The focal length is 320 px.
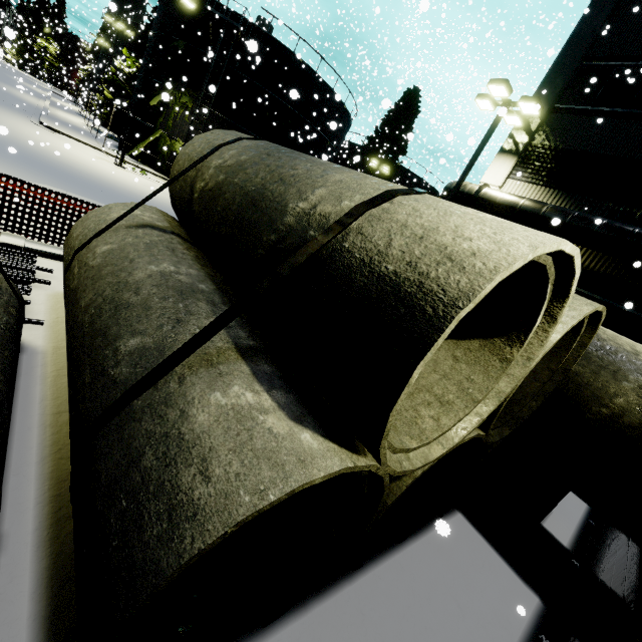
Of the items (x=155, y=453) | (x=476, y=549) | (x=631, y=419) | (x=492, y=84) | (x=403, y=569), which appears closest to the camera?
(x=155, y=453)

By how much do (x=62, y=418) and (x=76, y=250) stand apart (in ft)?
7.11

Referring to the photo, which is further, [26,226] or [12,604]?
[26,226]

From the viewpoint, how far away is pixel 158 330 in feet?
8.55

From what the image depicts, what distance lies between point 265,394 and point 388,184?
82.3 inches

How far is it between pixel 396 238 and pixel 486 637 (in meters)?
4.51

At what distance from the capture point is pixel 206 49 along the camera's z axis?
74.4ft

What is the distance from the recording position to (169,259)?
145 inches

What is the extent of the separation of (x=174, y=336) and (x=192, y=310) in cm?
39

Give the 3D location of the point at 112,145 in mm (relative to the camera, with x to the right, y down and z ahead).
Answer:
(-18055, -15184, 27844)

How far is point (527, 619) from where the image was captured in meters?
4.08

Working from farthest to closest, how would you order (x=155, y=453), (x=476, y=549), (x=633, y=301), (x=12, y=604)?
(x=633, y=301)
(x=476, y=549)
(x=12, y=604)
(x=155, y=453)

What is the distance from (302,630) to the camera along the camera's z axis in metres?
2.79

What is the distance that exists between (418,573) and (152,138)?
97.4ft

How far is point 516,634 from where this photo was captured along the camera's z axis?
3801 mm

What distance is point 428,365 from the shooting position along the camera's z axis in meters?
3.56

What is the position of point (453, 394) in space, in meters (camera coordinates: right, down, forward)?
(1.36, 0.75, 3.29)

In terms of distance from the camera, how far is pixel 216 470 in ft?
5.54

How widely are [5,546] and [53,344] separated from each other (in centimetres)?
271

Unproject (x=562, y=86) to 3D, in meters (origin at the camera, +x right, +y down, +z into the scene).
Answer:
(9.33, -9.06, 12.41)

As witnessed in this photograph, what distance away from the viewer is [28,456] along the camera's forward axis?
2961mm

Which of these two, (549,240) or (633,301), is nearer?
(549,240)
